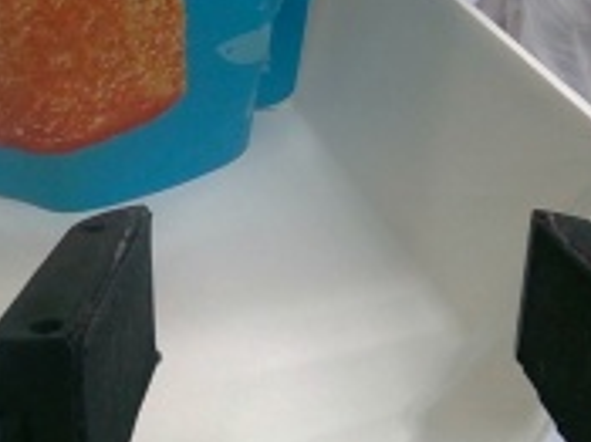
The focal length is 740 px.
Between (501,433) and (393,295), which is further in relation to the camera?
(393,295)

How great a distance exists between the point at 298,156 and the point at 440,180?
63mm

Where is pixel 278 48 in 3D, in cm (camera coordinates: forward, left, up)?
(25.9, 0.6, 6.1)

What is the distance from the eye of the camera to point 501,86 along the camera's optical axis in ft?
0.645

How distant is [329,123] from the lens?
26.4 cm

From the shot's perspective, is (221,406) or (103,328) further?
(221,406)

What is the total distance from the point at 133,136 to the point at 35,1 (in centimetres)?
5.3

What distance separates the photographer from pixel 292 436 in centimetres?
18.7

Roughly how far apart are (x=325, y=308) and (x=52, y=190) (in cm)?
8.9

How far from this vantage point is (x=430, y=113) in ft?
0.721

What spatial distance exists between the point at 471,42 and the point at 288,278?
86 millimetres

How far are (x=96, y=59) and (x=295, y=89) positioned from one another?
106 millimetres

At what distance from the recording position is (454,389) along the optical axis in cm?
20.4

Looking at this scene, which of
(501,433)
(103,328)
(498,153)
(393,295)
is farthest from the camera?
(393,295)

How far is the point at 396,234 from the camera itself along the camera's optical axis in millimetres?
240

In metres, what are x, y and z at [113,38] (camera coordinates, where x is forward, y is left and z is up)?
(0.186, 0.047, 0.047)

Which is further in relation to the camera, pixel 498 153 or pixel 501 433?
pixel 498 153

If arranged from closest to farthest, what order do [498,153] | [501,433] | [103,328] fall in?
[103,328] < [501,433] < [498,153]

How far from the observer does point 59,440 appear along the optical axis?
0.072 meters

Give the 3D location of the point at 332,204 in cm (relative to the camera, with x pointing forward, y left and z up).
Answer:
(25.2, -1.2, 0.6)

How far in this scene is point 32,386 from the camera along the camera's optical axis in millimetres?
71

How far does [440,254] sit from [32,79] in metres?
0.126

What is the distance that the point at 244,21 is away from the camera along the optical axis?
0.693 feet
